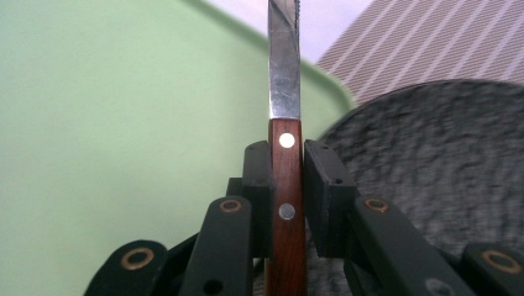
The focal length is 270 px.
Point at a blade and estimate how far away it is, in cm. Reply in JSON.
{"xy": [284, 51], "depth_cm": 10.1}
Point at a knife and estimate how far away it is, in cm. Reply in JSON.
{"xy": [286, 262], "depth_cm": 8.6}
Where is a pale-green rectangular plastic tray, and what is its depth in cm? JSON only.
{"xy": [134, 75], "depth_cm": 20.4}
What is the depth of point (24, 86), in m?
0.21
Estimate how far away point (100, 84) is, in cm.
20.5
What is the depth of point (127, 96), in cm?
19.9
